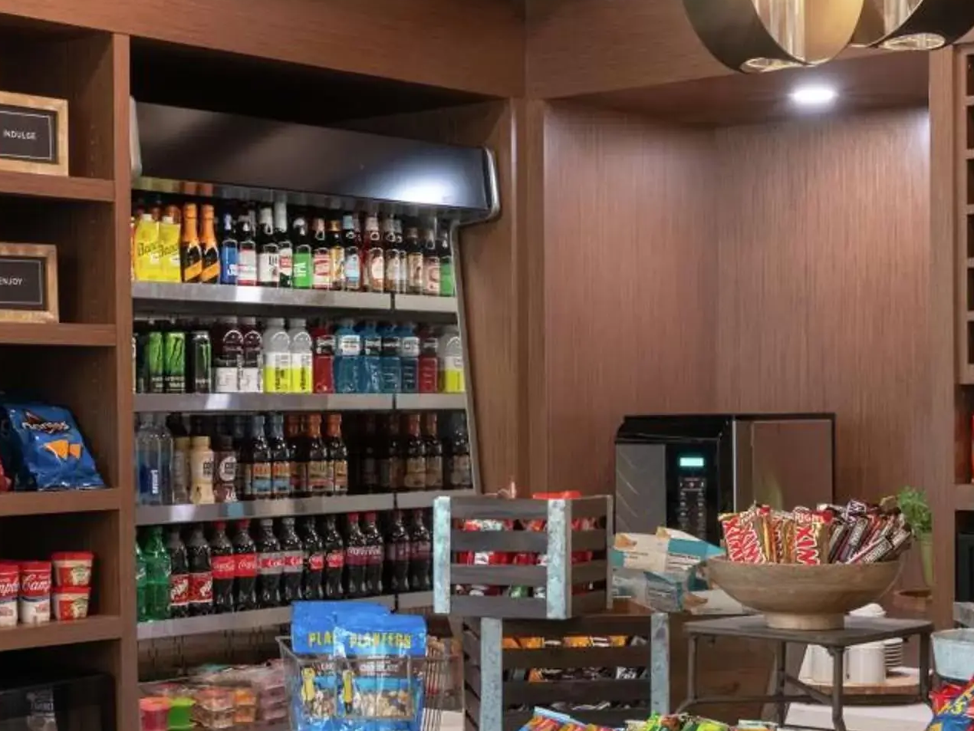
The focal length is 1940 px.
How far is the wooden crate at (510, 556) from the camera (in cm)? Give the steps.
Edge pixels: (432, 555), (608, 555)
Physical size: about 24.6 cm
Size in the image = 608 - 432 = 176 px
Depth = focal length * physical size / size in the image = 1940 * 24.6 / 176 = 271.2 cm
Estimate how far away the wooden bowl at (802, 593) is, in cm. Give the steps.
Edge pixels: (706, 573), (897, 577)
Physical size: about 24.4 cm
Size in the image = sqrt((897 - 706)^2 + (577 - 573)^2) = 191 px
Depth = focal length * physical size / size in the image = 1940 * 24.4 / 191 = 247.8 cm
